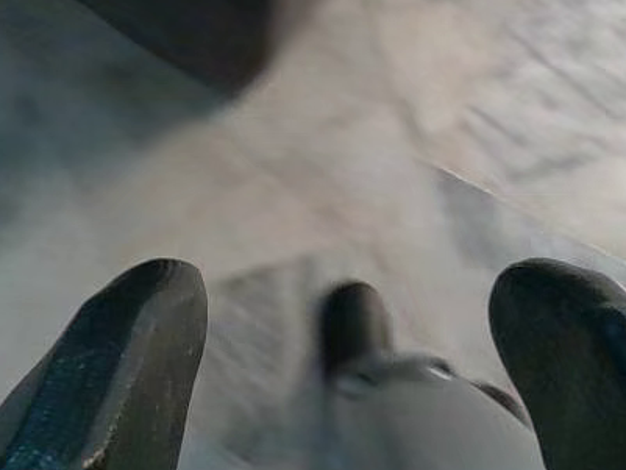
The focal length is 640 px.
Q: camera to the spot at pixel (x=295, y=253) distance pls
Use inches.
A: 25.4 in
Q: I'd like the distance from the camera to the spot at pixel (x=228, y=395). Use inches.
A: 24.8 in
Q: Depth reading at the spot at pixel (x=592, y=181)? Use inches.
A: 25.8 in
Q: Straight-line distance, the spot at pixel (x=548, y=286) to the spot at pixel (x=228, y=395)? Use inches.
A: 22.6 in
